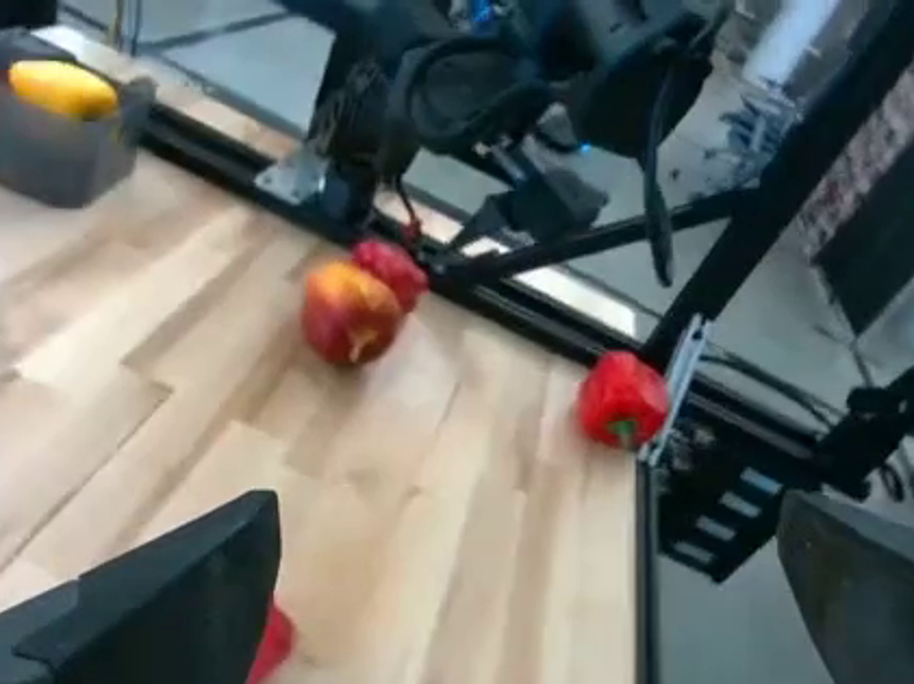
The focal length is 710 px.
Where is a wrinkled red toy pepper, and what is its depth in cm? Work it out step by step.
Location: (381, 257)
Edge pixels: (363, 241), (419, 295)
Size in pixels = √((419 - 363)² + (295 - 241)²) = 78 px
Physical size ≈ 6.9 cm
Depth = focal length × physical size / size in pixels = 710 × 6.9 / 78 = 62.8 cm
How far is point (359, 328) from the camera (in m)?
0.541
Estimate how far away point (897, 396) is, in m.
0.706
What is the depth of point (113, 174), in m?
0.617
